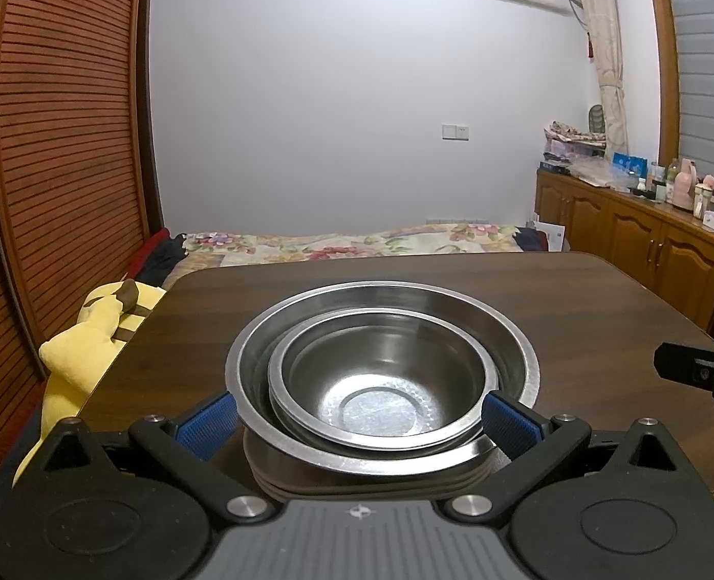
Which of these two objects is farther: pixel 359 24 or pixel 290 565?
pixel 359 24

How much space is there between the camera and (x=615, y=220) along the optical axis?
60.15 inches

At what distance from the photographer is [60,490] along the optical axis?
5.1 cm

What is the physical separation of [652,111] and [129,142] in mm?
2517

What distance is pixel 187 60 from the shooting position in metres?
1.838

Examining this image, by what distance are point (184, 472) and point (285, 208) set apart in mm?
2308

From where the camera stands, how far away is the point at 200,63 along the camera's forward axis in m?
1.857

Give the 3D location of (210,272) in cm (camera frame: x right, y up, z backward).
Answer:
(-22.0, 2.7, -54.7)

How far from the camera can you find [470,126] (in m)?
2.135

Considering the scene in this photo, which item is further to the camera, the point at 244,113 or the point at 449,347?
the point at 244,113

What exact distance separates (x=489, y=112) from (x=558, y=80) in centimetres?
59.4

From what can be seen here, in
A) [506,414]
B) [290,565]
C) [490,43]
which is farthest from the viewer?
[490,43]

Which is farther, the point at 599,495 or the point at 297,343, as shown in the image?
the point at 297,343

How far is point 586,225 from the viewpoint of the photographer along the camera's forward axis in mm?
1785

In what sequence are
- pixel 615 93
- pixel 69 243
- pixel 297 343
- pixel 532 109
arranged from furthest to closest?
pixel 532 109
pixel 615 93
pixel 69 243
pixel 297 343

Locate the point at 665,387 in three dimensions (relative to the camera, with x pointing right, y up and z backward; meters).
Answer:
(0.287, -0.087, -0.261)

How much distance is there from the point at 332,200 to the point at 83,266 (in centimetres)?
161.3

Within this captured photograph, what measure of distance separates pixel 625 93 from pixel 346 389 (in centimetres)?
251.6

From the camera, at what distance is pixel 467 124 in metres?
2.131

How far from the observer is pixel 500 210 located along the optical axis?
2.367 meters

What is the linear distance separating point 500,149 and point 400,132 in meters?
0.651

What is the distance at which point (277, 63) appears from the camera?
1.911m

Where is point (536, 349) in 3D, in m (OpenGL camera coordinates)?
(0.173, -0.056, -0.338)
